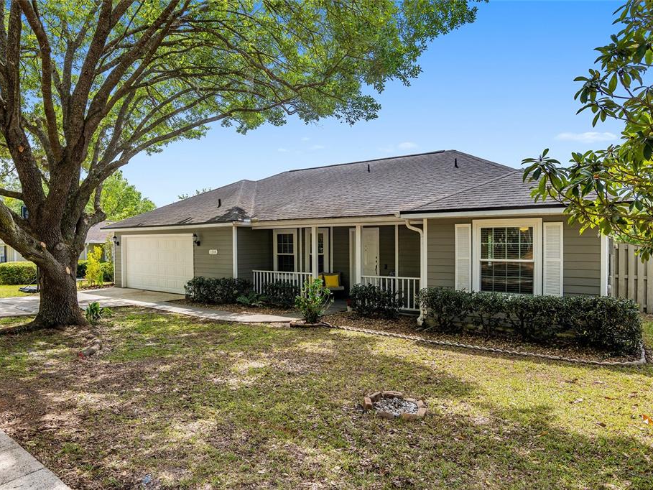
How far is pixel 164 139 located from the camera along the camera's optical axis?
10633mm

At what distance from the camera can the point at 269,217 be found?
12720 millimetres

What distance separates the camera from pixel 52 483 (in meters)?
3.14

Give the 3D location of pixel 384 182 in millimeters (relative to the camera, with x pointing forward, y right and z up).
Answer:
(13145, 1960, 2103)

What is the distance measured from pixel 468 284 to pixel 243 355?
494 cm

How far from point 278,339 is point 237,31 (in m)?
7.32

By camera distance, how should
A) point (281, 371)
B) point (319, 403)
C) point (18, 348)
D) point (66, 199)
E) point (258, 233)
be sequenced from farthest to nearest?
1. point (258, 233)
2. point (66, 199)
3. point (18, 348)
4. point (281, 371)
5. point (319, 403)

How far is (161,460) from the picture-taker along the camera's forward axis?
353cm

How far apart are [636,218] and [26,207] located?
11.1 m

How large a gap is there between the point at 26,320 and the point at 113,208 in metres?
29.4

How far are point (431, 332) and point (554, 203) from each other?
11.6ft

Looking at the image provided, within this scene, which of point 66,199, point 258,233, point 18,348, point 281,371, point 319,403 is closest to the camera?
point 319,403

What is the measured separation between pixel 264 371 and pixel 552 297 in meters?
5.37

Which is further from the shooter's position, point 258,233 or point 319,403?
point 258,233

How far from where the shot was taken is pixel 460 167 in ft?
41.0

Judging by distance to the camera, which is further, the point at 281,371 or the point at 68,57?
the point at 68,57

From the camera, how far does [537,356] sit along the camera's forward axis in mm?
6585

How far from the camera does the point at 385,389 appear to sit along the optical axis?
16.9 feet

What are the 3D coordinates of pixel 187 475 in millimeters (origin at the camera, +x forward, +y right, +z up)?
(3288, -1133, -1889)

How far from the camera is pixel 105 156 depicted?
10.2 metres

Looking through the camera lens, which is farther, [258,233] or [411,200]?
[258,233]

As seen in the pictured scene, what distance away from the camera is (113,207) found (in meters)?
36.7

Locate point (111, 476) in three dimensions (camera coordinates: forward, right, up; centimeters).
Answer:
(331, -176, -190)
